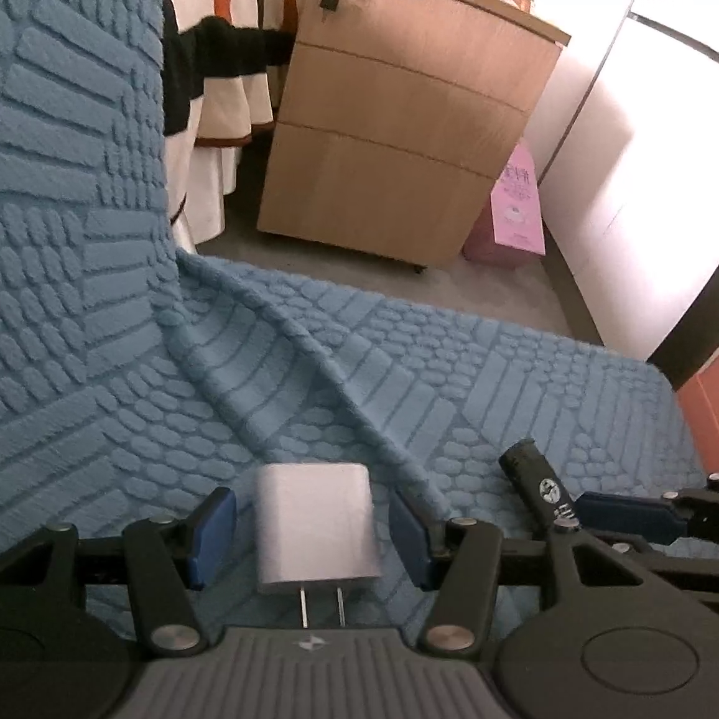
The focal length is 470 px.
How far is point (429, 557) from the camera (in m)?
0.103
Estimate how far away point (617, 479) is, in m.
0.221
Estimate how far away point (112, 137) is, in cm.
14.5
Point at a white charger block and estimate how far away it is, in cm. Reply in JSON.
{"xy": [313, 509], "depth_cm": 15.5}
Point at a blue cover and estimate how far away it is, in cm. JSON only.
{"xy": [26, 357], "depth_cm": 12.4}
